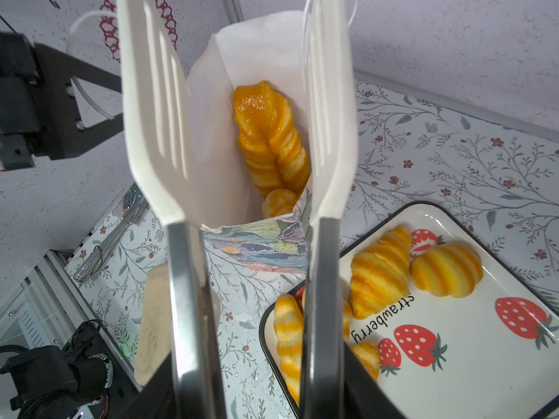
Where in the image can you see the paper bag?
(255, 246)

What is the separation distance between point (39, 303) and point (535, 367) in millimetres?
855

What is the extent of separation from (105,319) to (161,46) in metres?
0.541

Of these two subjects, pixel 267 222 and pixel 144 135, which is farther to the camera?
pixel 267 222

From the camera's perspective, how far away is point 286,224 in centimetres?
18.3

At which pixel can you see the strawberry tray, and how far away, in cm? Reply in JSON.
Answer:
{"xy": [473, 355], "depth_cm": 33.9}

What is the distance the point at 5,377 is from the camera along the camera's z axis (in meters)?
0.264

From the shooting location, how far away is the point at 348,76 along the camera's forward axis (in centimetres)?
7.0

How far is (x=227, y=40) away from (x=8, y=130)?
0.730 ft

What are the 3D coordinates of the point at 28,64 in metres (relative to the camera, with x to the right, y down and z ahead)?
(-0.144, -0.077, 0.121)

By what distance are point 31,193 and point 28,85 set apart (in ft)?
1.592

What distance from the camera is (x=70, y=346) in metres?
0.424

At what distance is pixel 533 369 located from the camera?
325mm

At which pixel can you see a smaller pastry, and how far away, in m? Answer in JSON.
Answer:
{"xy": [279, 203], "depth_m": 0.387}

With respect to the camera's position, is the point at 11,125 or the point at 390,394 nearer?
the point at 11,125

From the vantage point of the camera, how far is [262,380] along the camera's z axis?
0.367m

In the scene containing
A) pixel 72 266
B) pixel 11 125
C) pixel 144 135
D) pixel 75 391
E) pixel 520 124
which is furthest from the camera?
pixel 72 266

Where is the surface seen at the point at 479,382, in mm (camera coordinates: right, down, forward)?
(256, 210, 328)

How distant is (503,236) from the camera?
1.263ft

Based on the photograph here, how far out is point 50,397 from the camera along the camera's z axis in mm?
286
